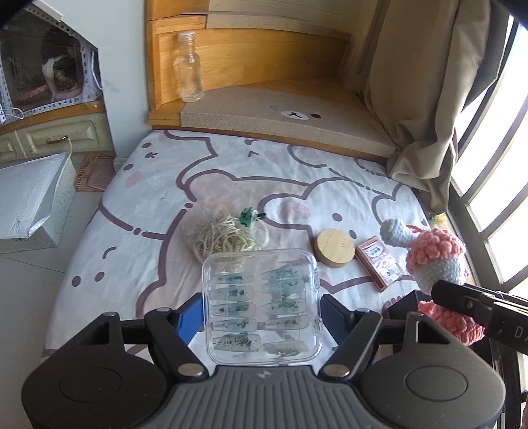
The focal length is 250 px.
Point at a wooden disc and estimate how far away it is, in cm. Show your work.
Position in the image: (334, 247)
Opposite edges: (320, 233), (348, 261)
Apparent size = √((348 − 320)² + (261 − 233)²) = 40 px
Actual size ≈ 6.4 cm
Distance from the camera = focal length × actual size ÷ apparent size = 250 × 6.4 ÷ 40 = 40.0 cm
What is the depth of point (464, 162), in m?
0.514
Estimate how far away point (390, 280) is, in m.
0.358
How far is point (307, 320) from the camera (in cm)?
13.1
